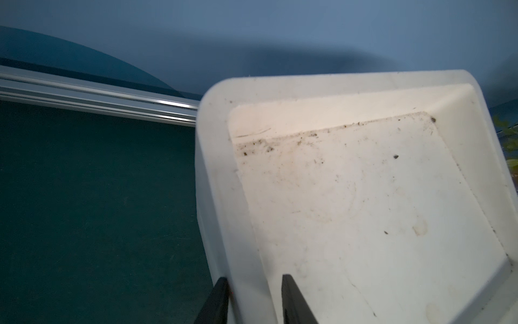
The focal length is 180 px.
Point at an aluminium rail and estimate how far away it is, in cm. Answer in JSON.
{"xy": [97, 103], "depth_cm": 26.0}
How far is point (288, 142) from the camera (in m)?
0.131
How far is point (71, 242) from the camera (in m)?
0.266
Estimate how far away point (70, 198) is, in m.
0.281
